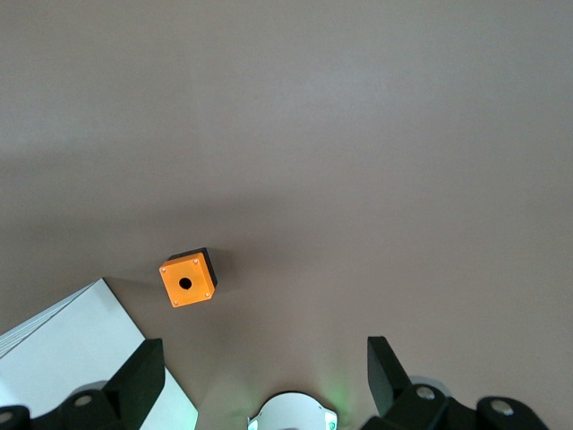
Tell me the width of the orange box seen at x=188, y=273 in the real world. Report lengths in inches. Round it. Best guess: 3in.
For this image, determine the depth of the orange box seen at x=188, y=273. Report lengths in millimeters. The orange box seen at x=188, y=273 sits about 596mm away.
